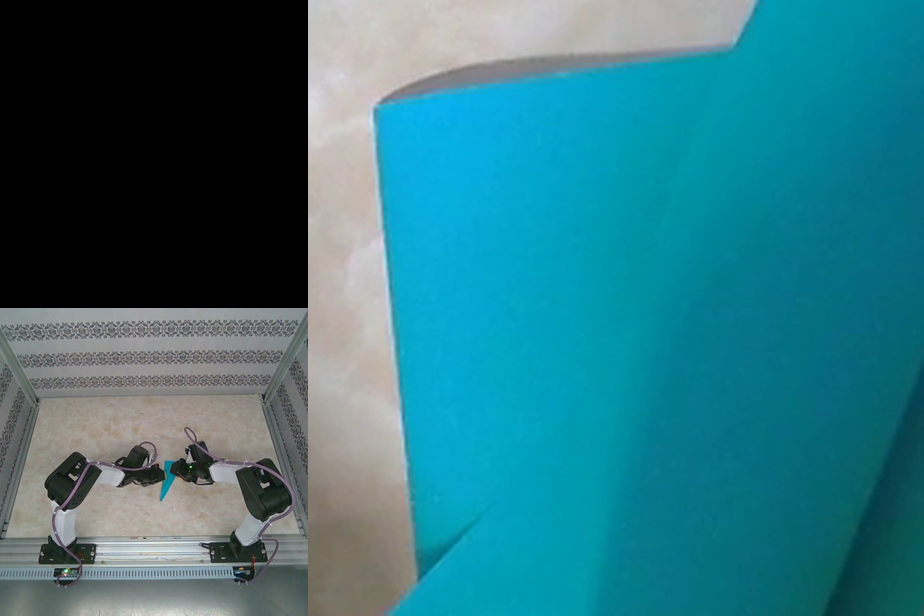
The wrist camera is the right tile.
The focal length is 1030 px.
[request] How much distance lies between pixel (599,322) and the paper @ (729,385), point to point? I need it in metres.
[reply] ~0.020m
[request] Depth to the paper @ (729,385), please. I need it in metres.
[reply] ~0.078m
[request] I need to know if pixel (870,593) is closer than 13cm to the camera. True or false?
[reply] true
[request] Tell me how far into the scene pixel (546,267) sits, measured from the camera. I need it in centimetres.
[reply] ~9.9cm
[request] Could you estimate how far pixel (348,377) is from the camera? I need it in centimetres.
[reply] ~12.5cm
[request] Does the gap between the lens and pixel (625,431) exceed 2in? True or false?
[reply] true
